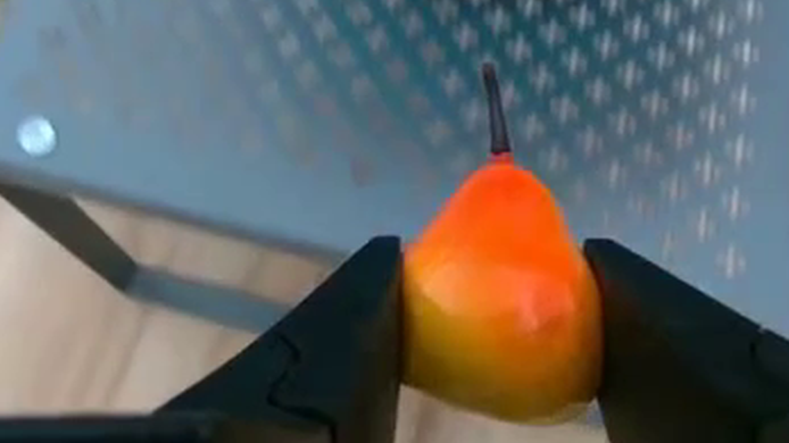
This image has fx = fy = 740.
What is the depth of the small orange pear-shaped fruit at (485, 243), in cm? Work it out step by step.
Physical size: about 2.3 cm
Endpoints: (408, 243), (576, 243)
Apparent size = 576 - 408 = 168 px
Distance from the camera = focal length * physical size / apparent size = 740 * 2.3 / 168 = 10.1 cm
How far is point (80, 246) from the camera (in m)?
0.277
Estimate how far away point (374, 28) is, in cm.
21.4
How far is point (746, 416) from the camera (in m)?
0.060
